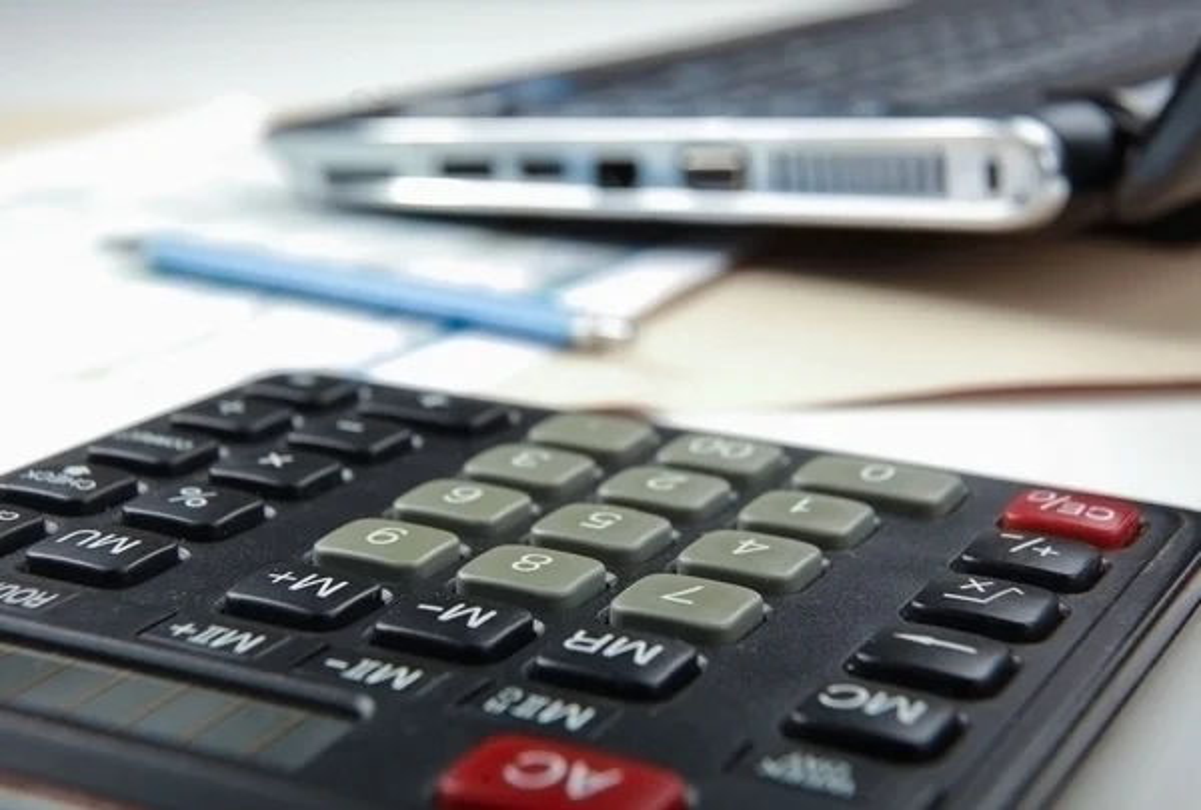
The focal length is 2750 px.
How far into the scene is the calculator key @ (883, 485), counting from the camera? Answer in cm.
27.4 centimeters, roughly.

Which object lies further away from the lens, the red key @ (1073, 517) or the black function key @ (877, 721)?
The red key is deeper.

